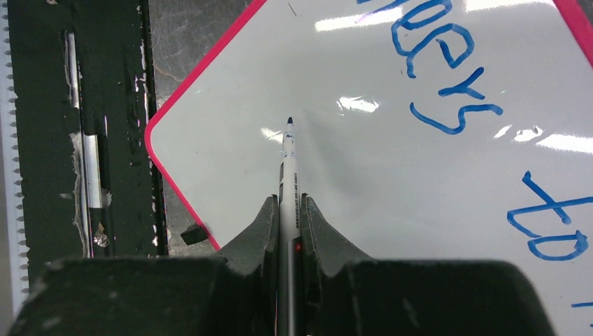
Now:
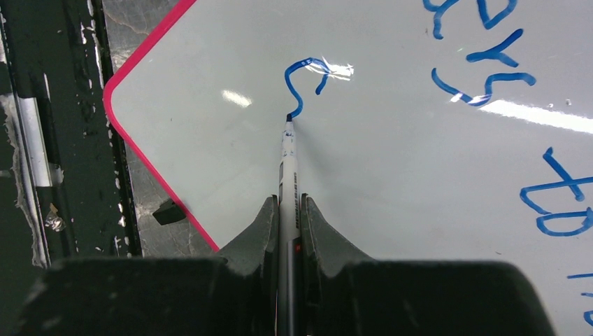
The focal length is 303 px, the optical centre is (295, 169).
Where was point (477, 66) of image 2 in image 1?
[449, 100]
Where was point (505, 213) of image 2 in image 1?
[495, 236]
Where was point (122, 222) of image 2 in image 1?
[154, 242]
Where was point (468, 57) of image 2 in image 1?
[439, 92]
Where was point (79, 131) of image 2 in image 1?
[126, 161]
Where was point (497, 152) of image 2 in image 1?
[478, 176]
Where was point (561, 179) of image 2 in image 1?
[544, 202]
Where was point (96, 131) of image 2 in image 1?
[140, 162]
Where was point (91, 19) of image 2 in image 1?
[144, 72]
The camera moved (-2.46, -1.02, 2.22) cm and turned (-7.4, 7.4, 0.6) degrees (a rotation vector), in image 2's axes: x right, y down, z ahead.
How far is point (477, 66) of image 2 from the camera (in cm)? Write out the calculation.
In image 1: (449, 100)
Lens distortion: small
Without the rotation = (449, 100) rotated by (7.4, -7.4, -0.6) degrees = (406, 61)
Parallax in x = 406 - 477 = -71 px
Pixels from centre = 406 - 295 = 111 px
Depth = (focal length * move right - pixels from centre * move ahead) / parallax = (303 * (-2.46) - 111 * 2.22) / (-71) = (-745.38 - 246.42) / (-71) = -991.8 / (-71) = 14.0 cm
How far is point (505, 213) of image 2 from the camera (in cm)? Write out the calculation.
In image 1: (495, 236)
Lens distortion: small
Without the rotation = (495, 236) rotated by (7.4, -7.4, -0.6) degrees = (440, 191)
Parallax in x = 440 - 505 = -65 px
Pixels from centre = 440 - 295 = 145 px
Depth = (focal length * move right - pixels from centre * move ahead) / parallax = (303 * (-2.46) - 145 * 2.22) / (-65) = (-745.38 - 321.9) / (-65) = -1067.28 / (-65) = 16.4 cm
